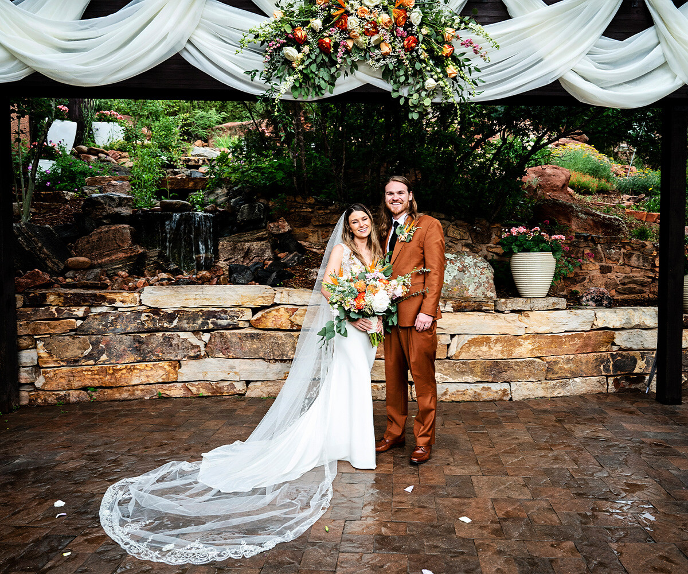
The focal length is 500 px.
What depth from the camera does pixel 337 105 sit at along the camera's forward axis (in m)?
6.64

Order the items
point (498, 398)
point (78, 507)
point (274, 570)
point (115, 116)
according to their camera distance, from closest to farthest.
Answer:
point (274, 570) < point (78, 507) < point (498, 398) < point (115, 116)

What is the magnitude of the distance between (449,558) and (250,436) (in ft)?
5.89

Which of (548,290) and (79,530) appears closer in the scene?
(79,530)

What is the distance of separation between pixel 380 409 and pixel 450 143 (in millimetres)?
3662

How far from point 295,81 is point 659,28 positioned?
317 centimetres

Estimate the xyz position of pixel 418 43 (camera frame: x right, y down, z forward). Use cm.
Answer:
(57, -187, 385)

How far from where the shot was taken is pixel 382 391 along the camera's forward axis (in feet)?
17.7

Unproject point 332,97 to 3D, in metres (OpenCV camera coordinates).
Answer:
(-0.10, -1.63, 4.33)

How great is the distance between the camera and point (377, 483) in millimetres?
3473

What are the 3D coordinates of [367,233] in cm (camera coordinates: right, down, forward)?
(18, -42, 392)

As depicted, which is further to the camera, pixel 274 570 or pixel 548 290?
pixel 548 290

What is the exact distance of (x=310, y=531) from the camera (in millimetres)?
2859

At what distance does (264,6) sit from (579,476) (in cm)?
428

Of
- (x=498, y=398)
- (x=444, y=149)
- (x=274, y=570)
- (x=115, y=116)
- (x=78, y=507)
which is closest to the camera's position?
(x=274, y=570)

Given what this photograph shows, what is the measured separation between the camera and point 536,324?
5.40 metres

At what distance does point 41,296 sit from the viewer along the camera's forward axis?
5207 millimetres

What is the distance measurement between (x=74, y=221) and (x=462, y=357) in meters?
5.65

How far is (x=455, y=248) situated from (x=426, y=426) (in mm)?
3307

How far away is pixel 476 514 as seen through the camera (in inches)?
119

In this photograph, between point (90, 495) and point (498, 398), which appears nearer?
point (90, 495)

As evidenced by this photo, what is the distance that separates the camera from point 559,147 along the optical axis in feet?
35.1

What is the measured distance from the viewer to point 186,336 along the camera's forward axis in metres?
5.39
